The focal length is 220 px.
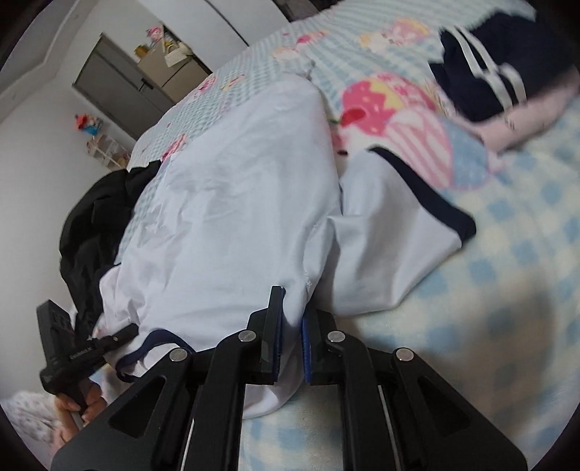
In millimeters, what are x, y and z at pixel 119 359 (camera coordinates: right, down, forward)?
(-206, 151, 179)

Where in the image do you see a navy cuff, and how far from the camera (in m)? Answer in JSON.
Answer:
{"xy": [429, 202], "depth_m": 0.101}

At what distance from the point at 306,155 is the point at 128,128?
3.224 meters

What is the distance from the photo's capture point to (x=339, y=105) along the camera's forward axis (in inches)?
8.02

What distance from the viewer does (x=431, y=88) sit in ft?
0.476

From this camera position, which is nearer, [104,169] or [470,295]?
[470,295]

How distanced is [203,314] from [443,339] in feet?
0.472

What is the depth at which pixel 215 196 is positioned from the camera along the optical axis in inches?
8.04

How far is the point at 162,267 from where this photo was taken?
0.680ft

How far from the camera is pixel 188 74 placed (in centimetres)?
144.8

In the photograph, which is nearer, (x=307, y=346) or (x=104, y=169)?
(x=307, y=346)

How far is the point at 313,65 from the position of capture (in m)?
0.317

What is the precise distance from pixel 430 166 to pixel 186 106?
105.6 centimetres

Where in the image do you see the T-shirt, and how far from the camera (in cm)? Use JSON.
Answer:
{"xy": [236, 203], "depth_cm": 18.2}

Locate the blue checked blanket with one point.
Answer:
(508, 254)

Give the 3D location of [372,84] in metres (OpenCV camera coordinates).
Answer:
(0.087, -0.159, 0.181)

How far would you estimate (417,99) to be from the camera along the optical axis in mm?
139

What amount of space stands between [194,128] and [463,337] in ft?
2.181

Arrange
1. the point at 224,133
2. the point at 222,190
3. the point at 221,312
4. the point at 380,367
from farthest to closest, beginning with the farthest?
the point at 224,133
the point at 222,190
the point at 221,312
the point at 380,367

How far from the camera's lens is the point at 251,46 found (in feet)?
2.650
